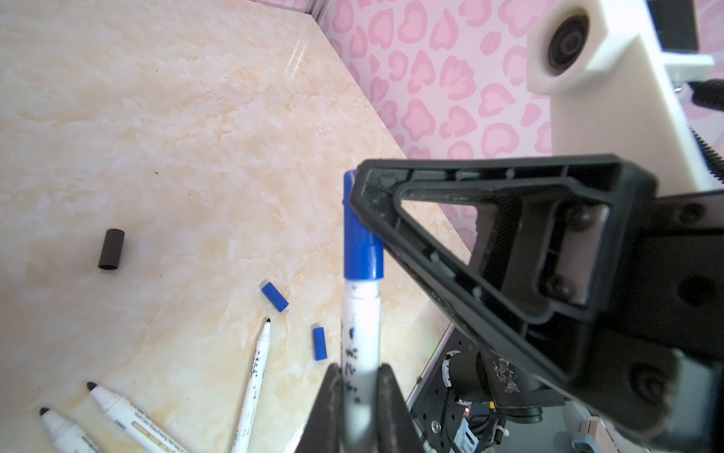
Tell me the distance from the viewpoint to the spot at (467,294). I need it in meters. I'd estimate 0.079 meters.
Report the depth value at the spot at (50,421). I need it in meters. Estimated at 0.183 meters.
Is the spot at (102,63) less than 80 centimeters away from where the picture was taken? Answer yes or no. yes
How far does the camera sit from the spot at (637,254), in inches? It's roughly 3.1 inches from the lens.
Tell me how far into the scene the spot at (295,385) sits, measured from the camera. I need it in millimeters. Roughly 291 millimeters.
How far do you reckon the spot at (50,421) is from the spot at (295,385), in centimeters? It comes to 18.7 centimeters.
